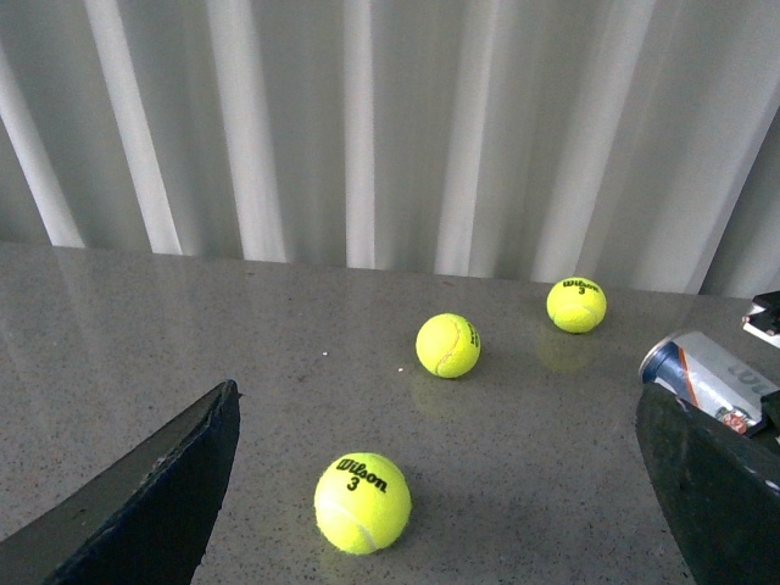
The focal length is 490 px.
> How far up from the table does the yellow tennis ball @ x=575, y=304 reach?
5.9 cm
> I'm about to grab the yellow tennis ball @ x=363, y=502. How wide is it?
6.8 cm
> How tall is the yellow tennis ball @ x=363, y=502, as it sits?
5.8 cm
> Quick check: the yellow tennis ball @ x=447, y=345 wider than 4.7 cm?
yep
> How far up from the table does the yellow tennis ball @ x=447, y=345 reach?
6.0 cm
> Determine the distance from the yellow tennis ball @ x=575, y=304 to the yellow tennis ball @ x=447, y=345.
19.0 cm
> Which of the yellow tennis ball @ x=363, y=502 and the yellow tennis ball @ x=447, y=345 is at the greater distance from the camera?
the yellow tennis ball @ x=447, y=345
